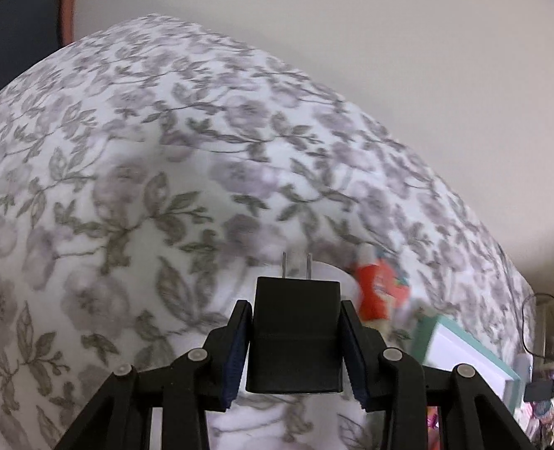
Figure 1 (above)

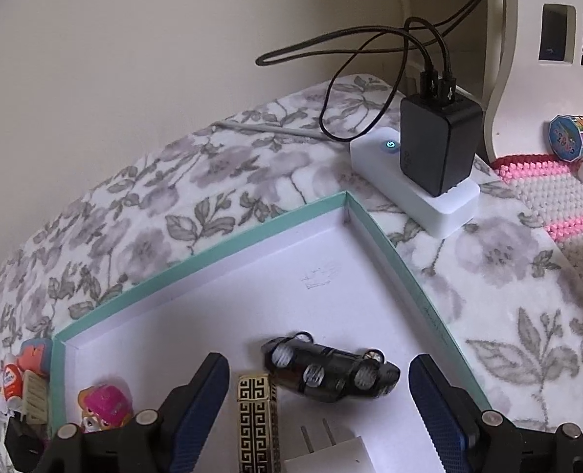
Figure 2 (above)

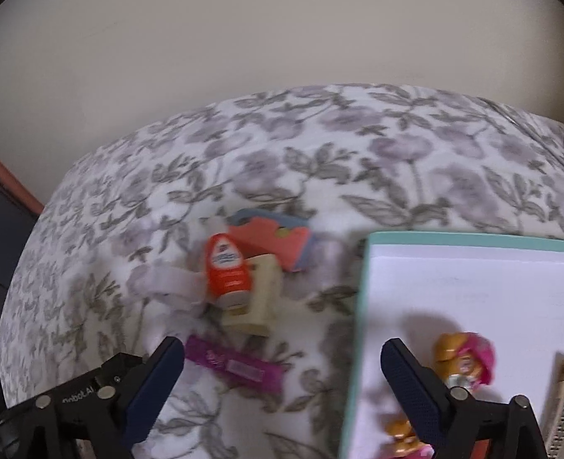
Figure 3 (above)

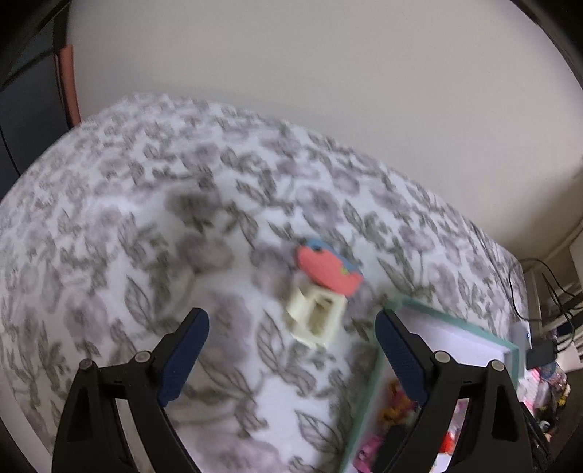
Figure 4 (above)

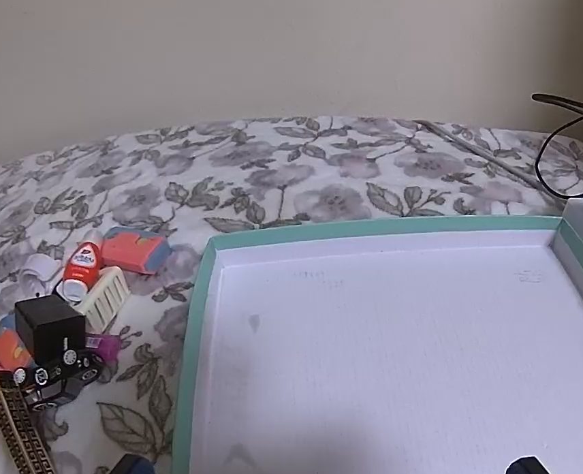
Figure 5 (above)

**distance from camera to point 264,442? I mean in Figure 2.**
132 millimetres or so.

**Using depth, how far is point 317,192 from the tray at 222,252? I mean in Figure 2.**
approx 100 millimetres

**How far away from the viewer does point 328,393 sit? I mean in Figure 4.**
Approximately 174 millimetres.

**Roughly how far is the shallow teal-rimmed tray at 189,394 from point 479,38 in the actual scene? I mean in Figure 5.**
It's about 535 millimetres.

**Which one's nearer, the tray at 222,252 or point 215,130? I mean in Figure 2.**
The tray at 222,252 is nearer the lens.

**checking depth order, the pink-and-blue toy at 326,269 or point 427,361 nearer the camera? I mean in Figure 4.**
Point 427,361 is closer.

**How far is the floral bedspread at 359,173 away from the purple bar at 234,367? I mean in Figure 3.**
196 millimetres or so.

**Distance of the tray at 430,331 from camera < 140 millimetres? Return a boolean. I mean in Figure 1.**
False

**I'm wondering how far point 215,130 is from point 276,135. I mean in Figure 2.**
It comes to 110 millimetres.

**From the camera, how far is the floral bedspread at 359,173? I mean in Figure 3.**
I'd say 231 millimetres.

